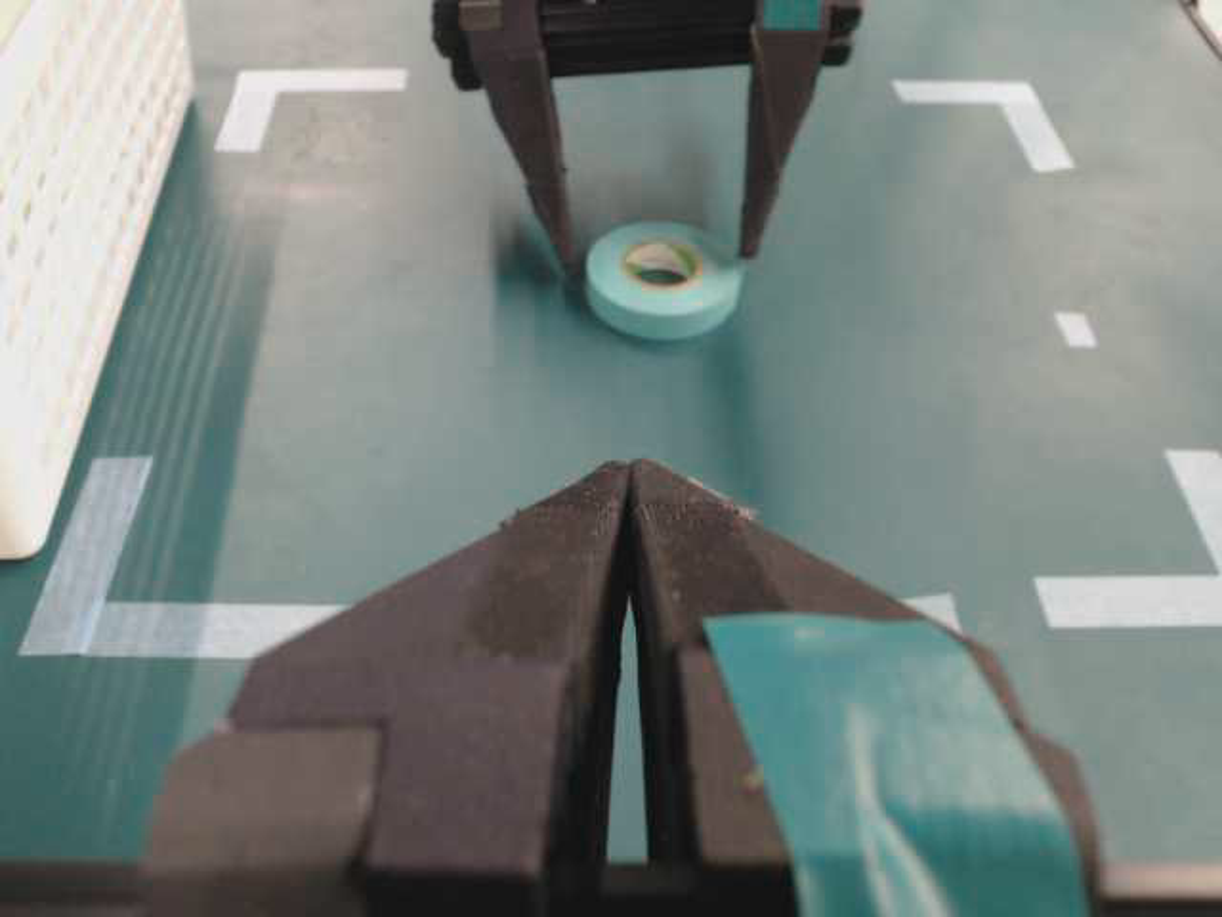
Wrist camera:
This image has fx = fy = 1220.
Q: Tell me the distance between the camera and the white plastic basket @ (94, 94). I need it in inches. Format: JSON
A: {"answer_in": 14.7}
